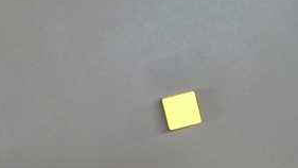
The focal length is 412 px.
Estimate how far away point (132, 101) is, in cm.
66.2
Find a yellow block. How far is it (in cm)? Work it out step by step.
Pixel: (179, 110)
Opposite edges: (163, 115), (198, 106)
Size in pixels = sqrt((198 - 163)^2 + (115 - 106)^2) = 36 px
Real size ≈ 5.5 cm
Distance from the camera = focal length * real size / size in pixels = 412 * 5.5 / 36 = 62.9 cm
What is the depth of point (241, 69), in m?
0.661
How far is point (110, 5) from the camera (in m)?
0.642
